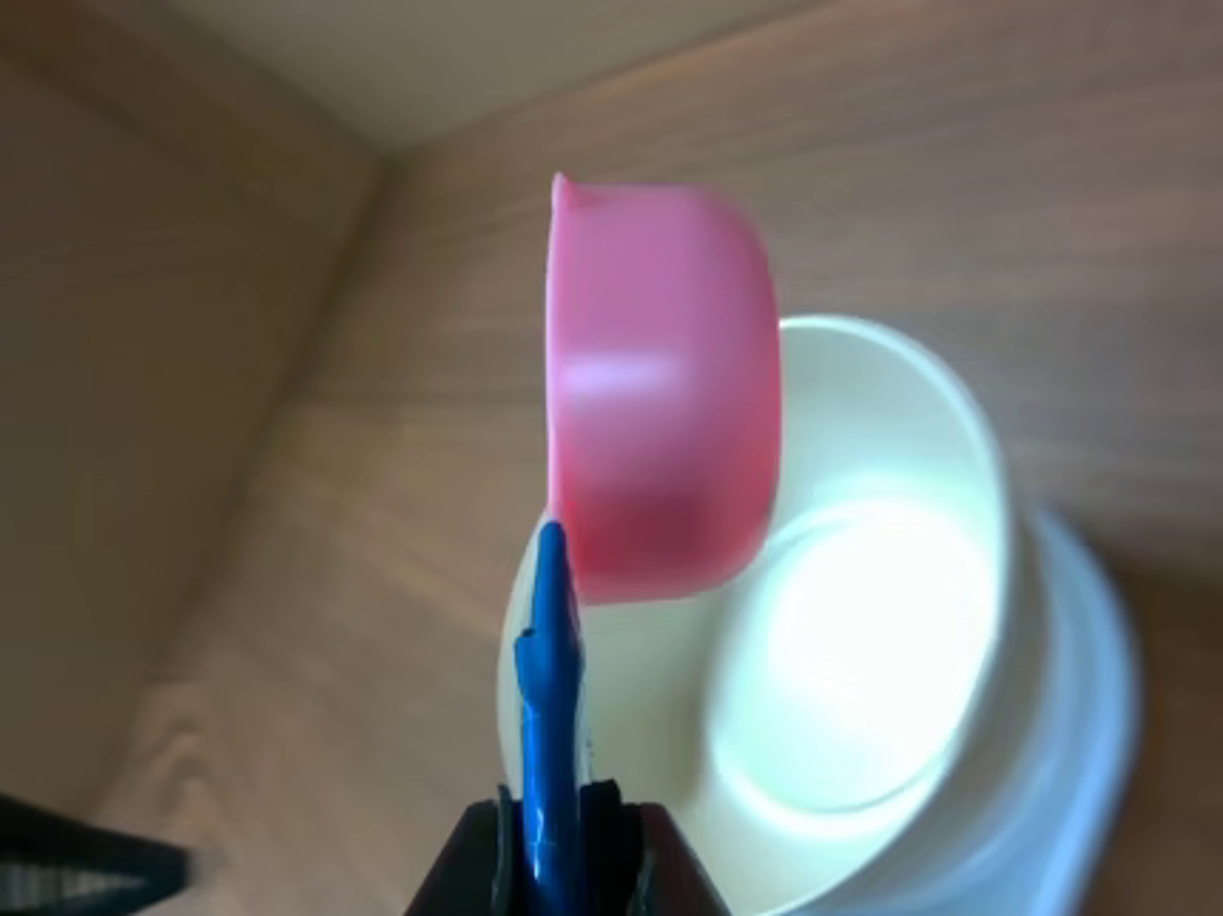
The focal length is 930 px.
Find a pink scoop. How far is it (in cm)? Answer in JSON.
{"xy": [664, 337], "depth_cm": 12.6}
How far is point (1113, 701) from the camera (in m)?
0.239
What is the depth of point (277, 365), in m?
0.919
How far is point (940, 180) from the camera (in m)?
0.374
